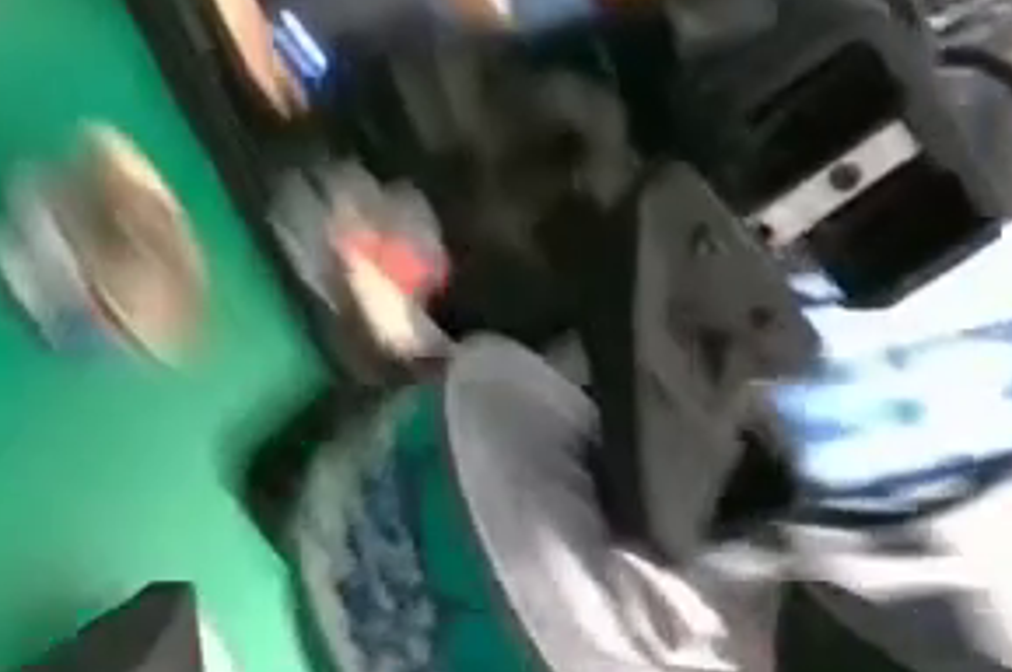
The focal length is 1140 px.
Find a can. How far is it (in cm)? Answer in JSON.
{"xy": [99, 257], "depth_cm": 43.5}
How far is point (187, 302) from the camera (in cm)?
48.2
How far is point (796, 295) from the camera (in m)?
0.23
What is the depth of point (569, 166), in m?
0.28
